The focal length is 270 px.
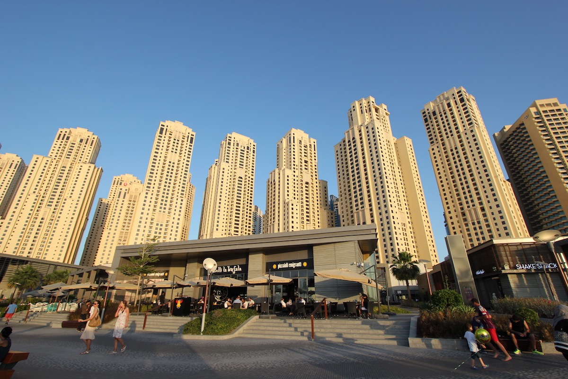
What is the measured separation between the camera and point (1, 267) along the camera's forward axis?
48.5 m

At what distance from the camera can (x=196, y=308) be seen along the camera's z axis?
21.4 meters

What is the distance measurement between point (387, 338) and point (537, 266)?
93.2ft

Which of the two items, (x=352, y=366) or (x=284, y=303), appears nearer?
(x=352, y=366)

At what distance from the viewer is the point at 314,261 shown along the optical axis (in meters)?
22.5

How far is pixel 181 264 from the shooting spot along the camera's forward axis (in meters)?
29.9

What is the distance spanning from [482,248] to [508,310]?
2012cm

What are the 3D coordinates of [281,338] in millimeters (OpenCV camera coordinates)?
(-119, 6784, 12492)

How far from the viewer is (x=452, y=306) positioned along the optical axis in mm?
12070

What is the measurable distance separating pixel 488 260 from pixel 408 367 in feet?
105

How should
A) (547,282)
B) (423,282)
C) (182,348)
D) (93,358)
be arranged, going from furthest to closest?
(423,282) > (547,282) > (182,348) > (93,358)

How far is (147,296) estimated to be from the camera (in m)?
34.9

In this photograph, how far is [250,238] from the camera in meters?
24.1

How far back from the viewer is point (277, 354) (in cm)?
867

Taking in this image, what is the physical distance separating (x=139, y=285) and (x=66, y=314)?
5305 mm

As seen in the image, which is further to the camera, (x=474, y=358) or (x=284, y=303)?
(x=284, y=303)

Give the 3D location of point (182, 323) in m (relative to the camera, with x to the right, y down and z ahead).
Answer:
(-6.31, 8.33, 16.97)

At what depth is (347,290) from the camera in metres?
20.5

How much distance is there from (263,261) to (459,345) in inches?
689

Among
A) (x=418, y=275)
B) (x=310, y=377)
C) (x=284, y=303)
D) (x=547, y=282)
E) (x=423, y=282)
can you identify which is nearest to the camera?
(x=310, y=377)

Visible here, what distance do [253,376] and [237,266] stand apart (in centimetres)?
2055

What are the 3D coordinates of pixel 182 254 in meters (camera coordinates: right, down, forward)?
(-10.23, 6.56, 27.53)

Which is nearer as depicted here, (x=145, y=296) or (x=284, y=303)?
(x=284, y=303)
